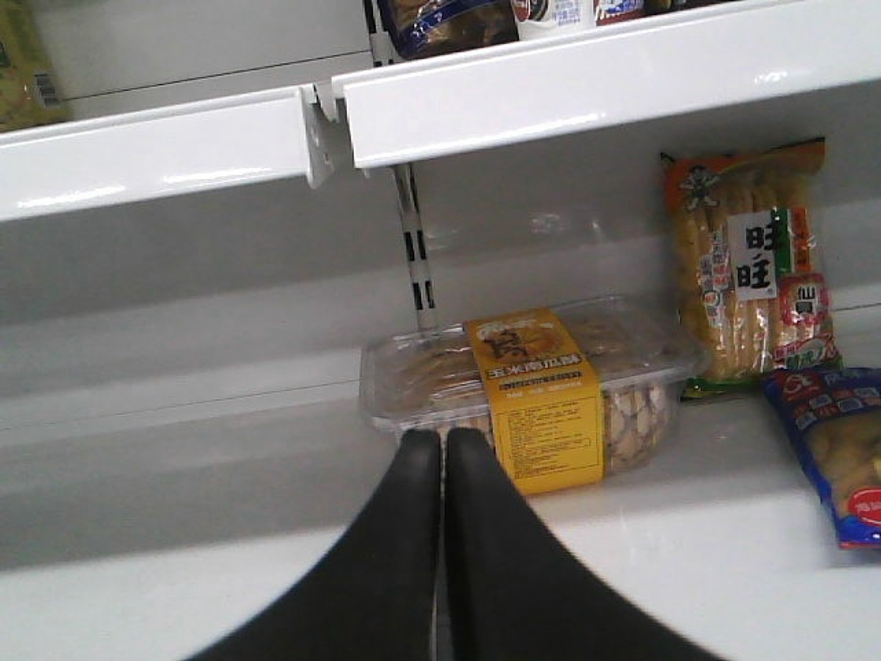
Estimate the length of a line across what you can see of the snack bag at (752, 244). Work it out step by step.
Real span ~ 17.8 cm
Edges: (743, 155), (765, 371)
Apparent span = sqrt((765 - 743)**2 + (371 - 155)**2) = 217 px
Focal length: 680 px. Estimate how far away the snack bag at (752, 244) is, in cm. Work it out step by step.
Distance = focal length * real span / apparent span = 680 * 17.8 / 217 = 55.8 cm
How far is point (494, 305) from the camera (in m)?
0.65
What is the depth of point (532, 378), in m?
0.45
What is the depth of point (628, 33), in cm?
21.8
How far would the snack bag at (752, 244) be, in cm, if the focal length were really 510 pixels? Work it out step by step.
Distance = focal length * real span / apparent span = 510 * 17.8 / 217 = 41.8 cm
